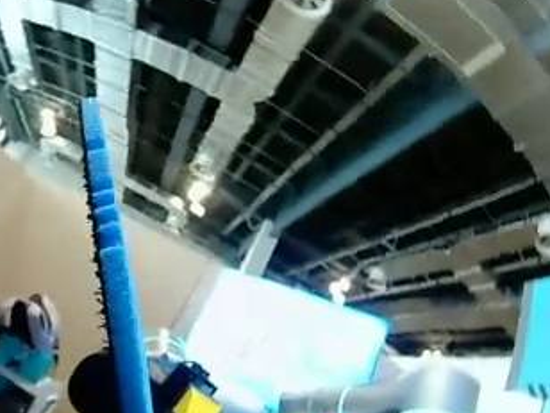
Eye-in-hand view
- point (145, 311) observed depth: 223.5 cm
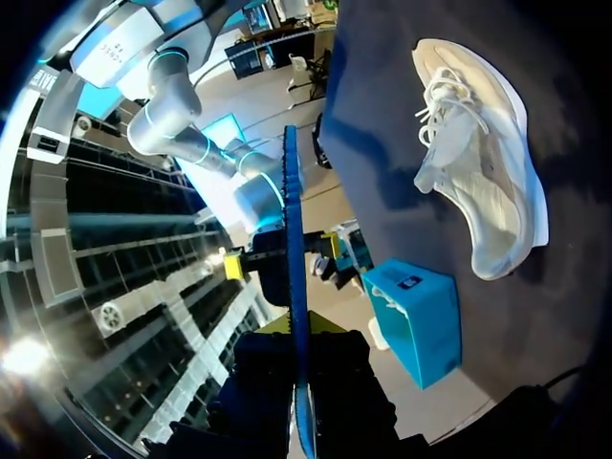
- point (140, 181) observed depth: 436.8 cm
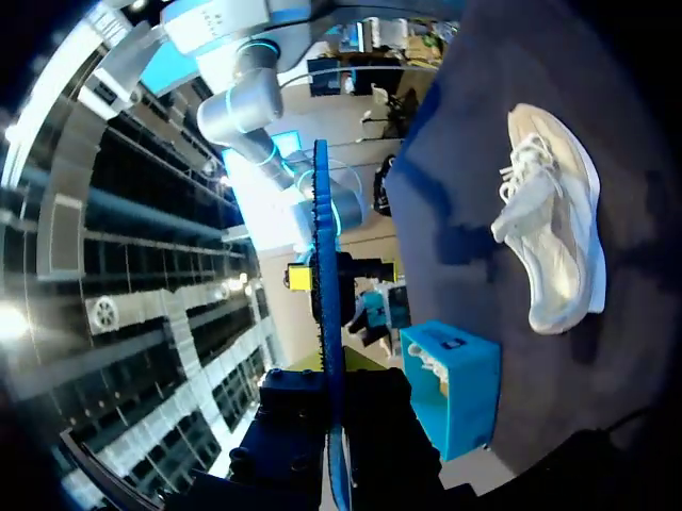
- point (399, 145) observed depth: 217.7 cm
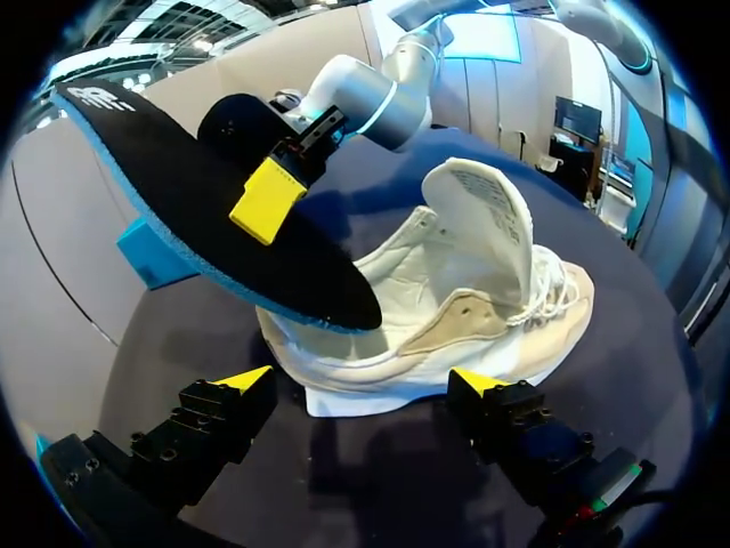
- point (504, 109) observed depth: 146.7 cm
